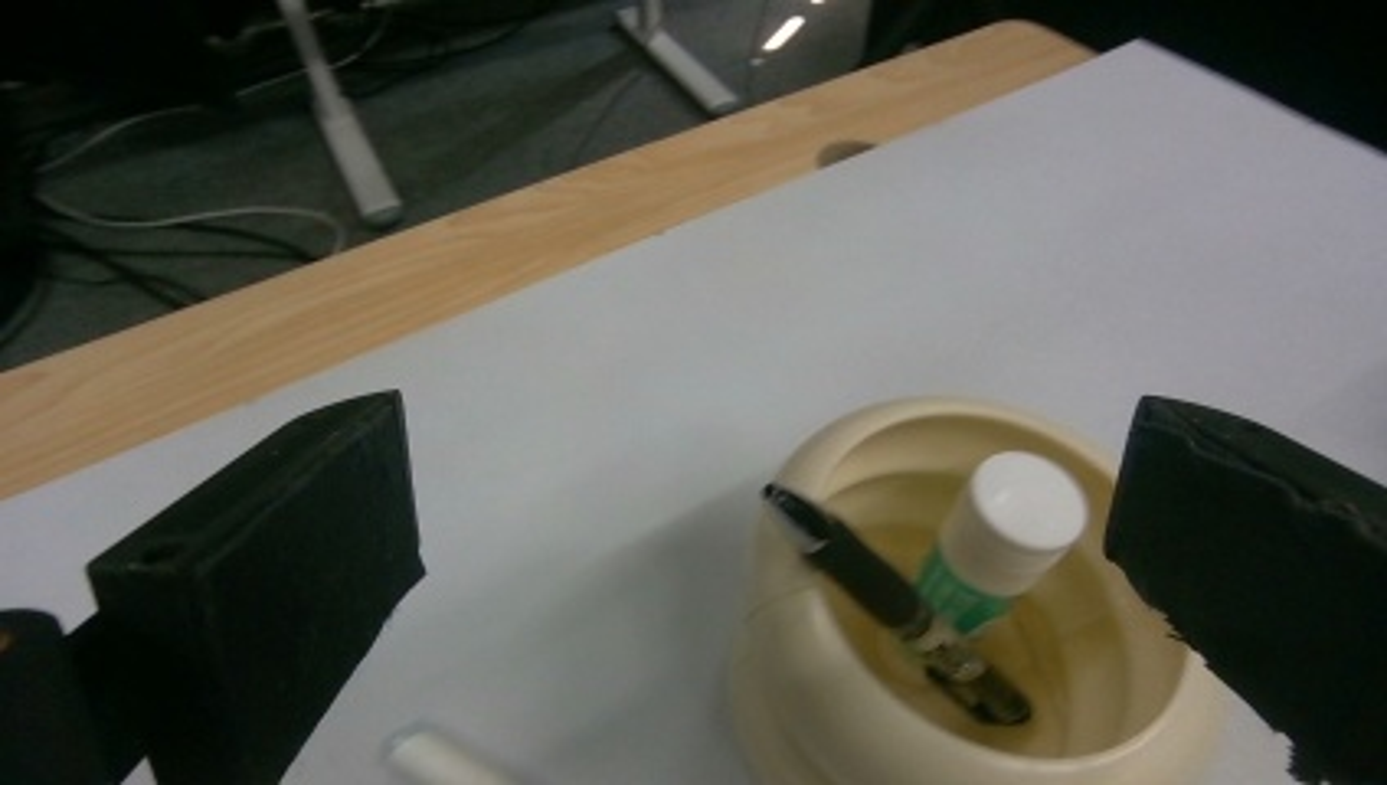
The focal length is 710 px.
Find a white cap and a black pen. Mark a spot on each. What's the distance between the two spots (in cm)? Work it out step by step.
White cap: pixel (1012, 528), depth ≈ 15.4 cm
Black pen: pixel (825, 541), depth ≈ 13.8 cm
Gap in the image plane ≈ 4.4 cm
Depth gap = 15.4 - 13.8 = 1.6 cm
Total distance = √(gap in the image plane² + depth gap²) = √(4.4² + 1.6²) = 4.7 cm
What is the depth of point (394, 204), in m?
1.32
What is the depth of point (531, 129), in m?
1.54
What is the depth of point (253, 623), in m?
0.06
